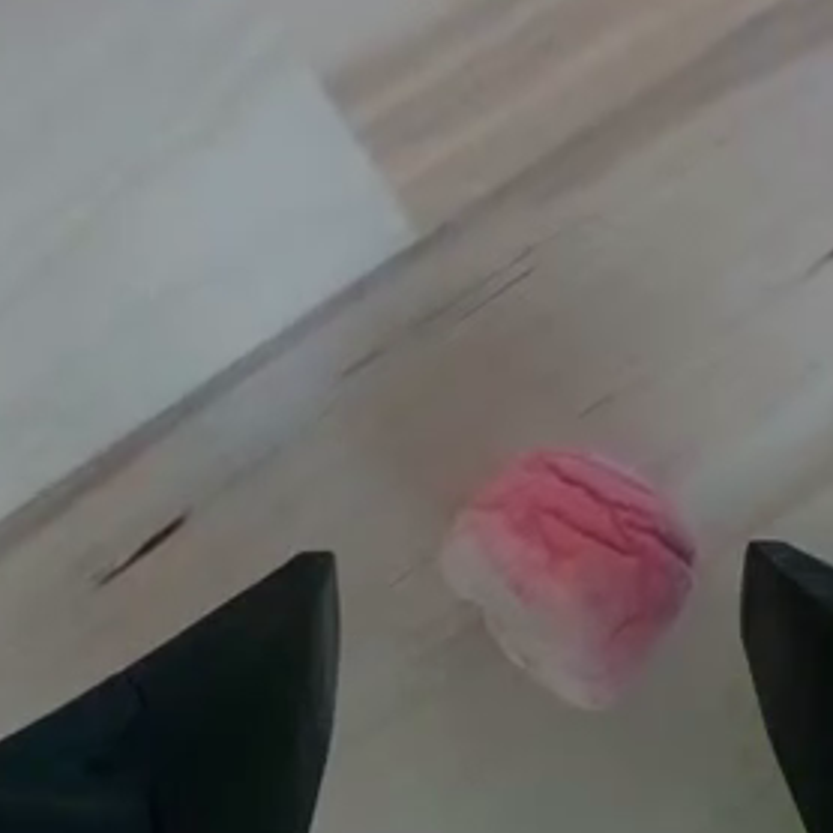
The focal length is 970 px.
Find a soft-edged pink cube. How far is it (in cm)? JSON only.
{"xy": [567, 555], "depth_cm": 11.0}
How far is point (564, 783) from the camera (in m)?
0.12
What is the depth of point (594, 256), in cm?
11.9
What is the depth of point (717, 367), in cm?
12.0
